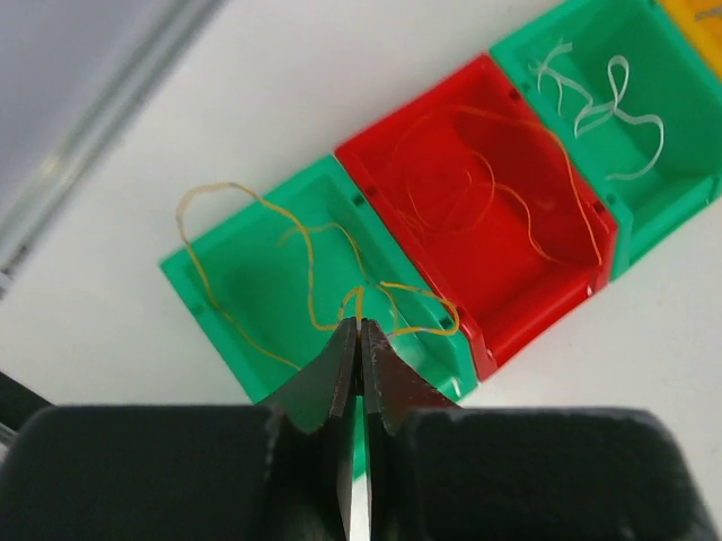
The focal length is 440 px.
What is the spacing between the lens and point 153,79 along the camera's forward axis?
35.0 centimetres

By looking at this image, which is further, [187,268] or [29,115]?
[29,115]

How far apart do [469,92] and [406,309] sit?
153 mm

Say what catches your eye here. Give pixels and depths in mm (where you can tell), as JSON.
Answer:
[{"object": "orange-yellow cable", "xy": [412, 289]}, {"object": "red bin", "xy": [414, 104], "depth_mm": 284}, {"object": "thin orange strand", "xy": [496, 186]}]

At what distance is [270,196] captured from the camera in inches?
10.52

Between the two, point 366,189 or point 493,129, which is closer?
point 366,189

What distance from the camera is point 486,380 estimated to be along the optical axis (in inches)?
13.13

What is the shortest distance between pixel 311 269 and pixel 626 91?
0.935 feet

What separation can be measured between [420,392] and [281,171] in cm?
28.8

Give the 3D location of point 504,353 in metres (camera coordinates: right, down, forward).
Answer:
(0.096, 0.052, 0.300)

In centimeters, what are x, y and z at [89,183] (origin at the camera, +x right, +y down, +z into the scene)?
(-20.8, -7.2, 33.3)

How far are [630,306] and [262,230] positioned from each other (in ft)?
0.953

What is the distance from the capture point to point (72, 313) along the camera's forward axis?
0.319 m

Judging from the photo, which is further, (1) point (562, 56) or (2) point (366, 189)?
(1) point (562, 56)

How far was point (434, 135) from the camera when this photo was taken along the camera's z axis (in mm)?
345

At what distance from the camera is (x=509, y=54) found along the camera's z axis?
0.290 meters

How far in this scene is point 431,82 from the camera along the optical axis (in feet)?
1.191

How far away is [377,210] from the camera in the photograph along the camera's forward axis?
10.68 inches
